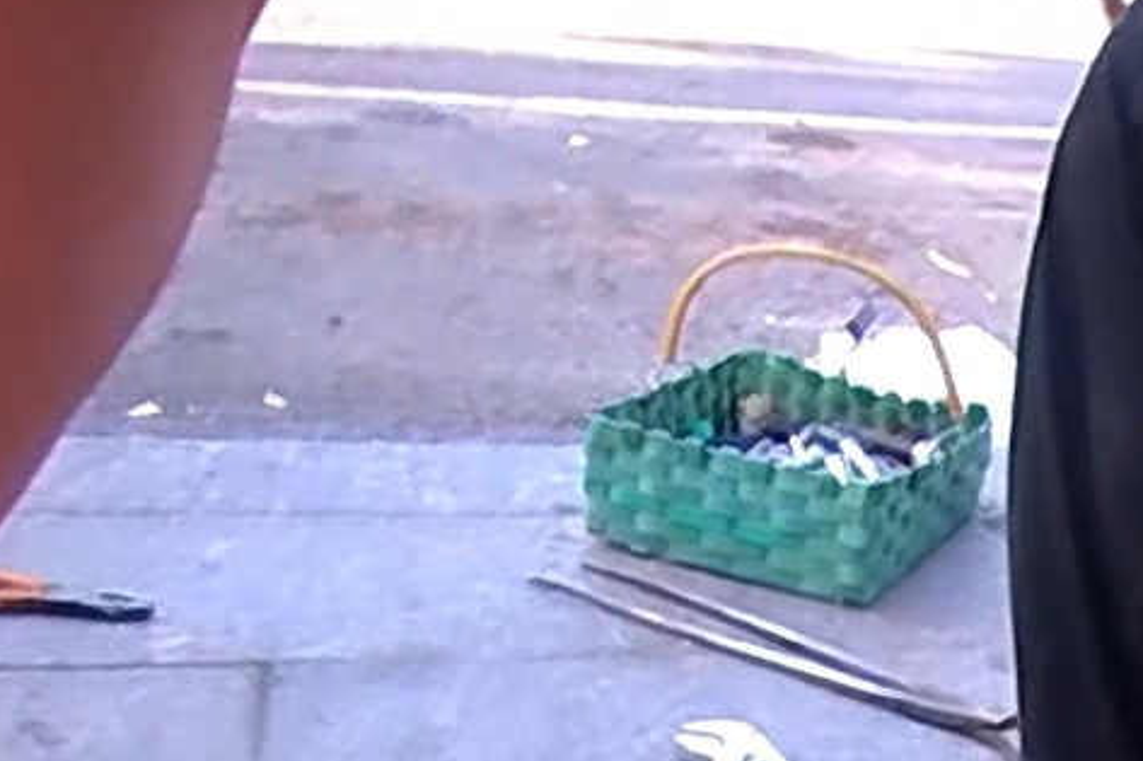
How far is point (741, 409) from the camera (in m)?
1.43
